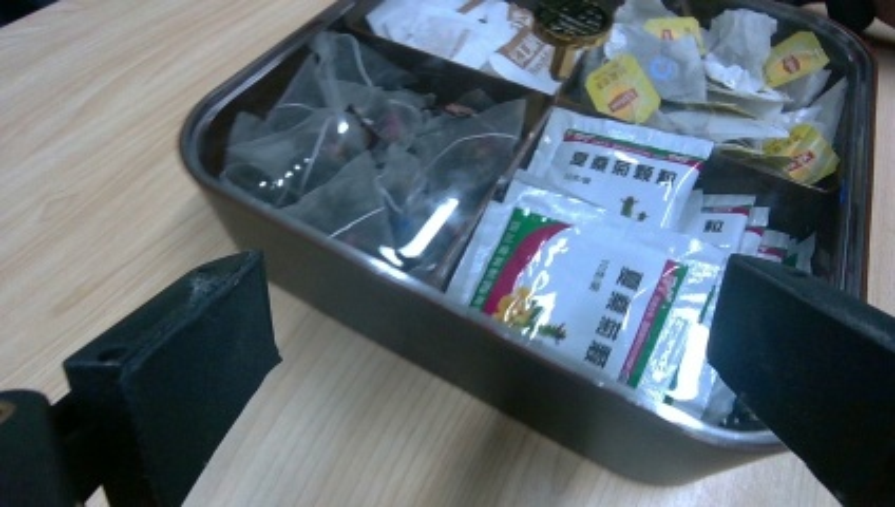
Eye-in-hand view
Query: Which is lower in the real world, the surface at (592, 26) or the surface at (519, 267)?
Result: The surface at (519, 267)
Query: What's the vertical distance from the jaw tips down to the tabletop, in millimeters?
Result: 90 millimetres
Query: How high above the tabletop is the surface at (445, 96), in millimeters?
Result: 38 millimetres
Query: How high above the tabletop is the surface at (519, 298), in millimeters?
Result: 44 millimetres
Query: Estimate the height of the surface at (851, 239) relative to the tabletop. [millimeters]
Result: 57 millimetres
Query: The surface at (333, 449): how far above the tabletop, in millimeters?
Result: 0 millimetres
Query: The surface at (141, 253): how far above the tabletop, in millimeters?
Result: 0 millimetres
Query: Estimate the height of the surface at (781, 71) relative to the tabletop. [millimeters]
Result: 44 millimetres
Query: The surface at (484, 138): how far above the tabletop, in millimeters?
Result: 55 millimetres
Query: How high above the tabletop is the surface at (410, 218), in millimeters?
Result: 46 millimetres
